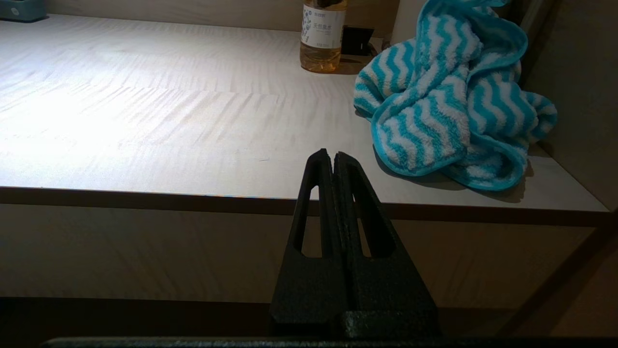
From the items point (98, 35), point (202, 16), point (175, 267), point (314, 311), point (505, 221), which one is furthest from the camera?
point (202, 16)

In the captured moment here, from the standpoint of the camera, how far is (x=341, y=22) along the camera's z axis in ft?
1.519

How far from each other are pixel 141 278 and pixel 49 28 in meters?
0.543

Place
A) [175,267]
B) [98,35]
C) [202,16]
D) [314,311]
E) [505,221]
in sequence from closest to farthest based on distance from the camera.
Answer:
1. [314,311]
2. [505,221]
3. [175,267]
4. [98,35]
5. [202,16]

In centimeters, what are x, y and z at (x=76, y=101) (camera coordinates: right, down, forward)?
(-28.3, -8.8, 37.2)

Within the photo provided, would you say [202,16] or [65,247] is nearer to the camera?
[65,247]

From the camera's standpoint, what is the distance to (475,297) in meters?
0.359

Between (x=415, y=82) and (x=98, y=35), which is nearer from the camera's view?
(x=415, y=82)

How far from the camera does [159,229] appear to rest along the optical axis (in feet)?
0.927

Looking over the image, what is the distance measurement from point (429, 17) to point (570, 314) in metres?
0.362

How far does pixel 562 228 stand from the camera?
29.6 centimetres

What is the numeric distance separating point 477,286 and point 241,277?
0.851 ft

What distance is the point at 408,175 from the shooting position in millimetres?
305

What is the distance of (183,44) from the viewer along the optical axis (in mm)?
563

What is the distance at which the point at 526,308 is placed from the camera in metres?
0.372

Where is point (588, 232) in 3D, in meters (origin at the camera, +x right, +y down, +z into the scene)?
(0.267, 0.056, 0.300)

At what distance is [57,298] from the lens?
1.106ft

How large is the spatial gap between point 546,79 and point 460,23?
13.4 centimetres

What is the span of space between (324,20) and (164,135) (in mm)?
280

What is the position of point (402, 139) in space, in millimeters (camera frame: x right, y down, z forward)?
(87, -33, 299)

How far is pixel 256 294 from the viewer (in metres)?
0.343

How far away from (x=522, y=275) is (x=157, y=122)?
43.6cm

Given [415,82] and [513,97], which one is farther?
[415,82]
